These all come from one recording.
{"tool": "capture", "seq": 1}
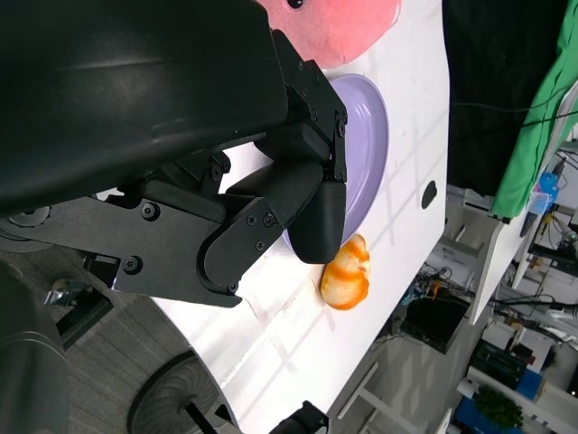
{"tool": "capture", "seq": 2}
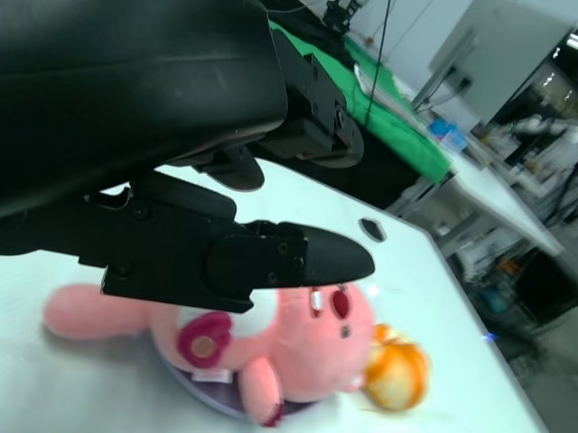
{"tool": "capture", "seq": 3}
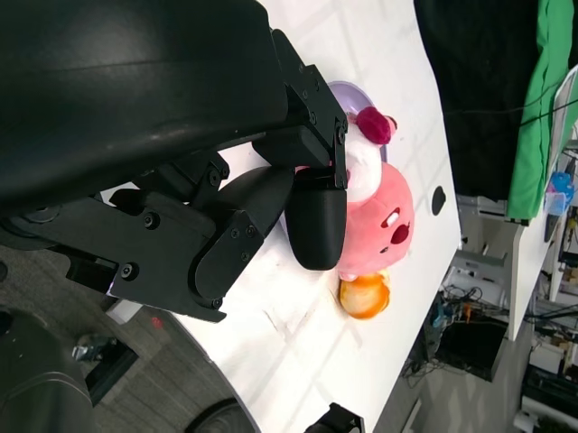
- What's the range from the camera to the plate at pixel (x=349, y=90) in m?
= 0.405
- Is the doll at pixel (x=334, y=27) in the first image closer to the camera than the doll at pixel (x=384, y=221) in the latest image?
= Yes
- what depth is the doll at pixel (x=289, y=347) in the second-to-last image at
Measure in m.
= 0.264
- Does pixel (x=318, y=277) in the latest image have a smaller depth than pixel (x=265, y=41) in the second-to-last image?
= No
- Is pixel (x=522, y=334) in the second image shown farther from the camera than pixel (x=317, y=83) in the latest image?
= Yes
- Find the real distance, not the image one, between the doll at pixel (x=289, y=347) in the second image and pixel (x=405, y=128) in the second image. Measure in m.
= 0.836
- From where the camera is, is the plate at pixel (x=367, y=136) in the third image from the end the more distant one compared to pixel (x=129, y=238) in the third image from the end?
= Yes
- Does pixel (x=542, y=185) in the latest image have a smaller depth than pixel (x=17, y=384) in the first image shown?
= No
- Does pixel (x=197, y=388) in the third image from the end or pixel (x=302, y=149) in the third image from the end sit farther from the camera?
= pixel (x=197, y=388) in the third image from the end
